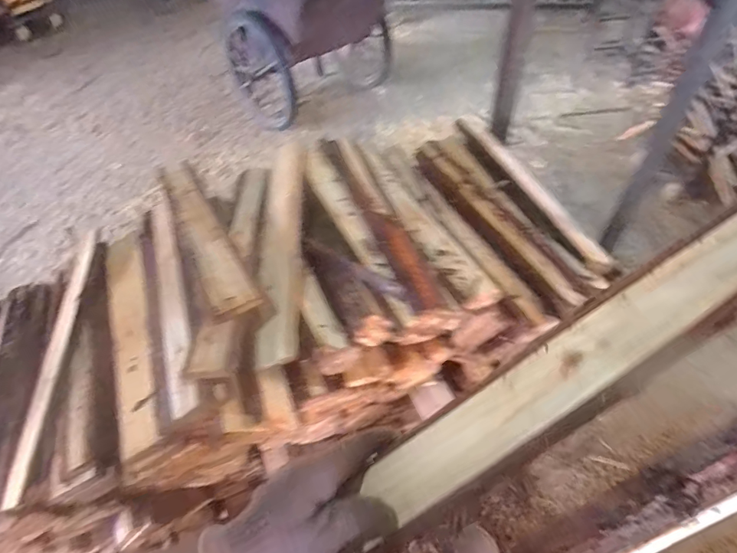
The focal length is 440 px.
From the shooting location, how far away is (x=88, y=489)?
616 mm

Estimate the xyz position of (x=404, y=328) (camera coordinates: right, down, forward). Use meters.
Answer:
(0.049, 0.072, 0.607)

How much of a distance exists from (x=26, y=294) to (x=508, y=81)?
113.1 cm

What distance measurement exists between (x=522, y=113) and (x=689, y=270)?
262.7 centimetres

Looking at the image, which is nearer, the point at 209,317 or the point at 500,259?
the point at 209,317

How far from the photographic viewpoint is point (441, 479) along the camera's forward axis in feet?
1.12

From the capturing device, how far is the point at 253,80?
2623 mm

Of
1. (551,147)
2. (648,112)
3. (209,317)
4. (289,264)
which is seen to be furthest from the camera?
(551,147)

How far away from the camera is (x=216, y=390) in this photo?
0.56 meters

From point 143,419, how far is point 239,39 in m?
2.49

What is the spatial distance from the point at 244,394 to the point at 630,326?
17.30 inches

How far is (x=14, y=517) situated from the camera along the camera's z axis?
2.125ft

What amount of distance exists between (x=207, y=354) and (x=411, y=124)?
239.7cm

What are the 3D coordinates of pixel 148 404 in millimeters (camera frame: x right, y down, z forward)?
(-312, 182, 627)

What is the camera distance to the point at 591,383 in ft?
1.03

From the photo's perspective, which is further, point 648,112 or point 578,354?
point 648,112

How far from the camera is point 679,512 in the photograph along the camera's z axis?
0.781 feet

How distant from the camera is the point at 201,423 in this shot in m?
0.58

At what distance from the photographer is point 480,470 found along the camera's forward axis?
1.083 feet

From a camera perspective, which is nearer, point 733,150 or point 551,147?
point 733,150

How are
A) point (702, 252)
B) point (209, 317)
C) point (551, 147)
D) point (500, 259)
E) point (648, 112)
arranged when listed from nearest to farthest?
1. point (702, 252)
2. point (209, 317)
3. point (500, 259)
4. point (648, 112)
5. point (551, 147)

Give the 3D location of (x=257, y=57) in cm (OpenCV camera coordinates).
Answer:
(-62.5, -122.7, 248.0)

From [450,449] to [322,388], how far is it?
309mm
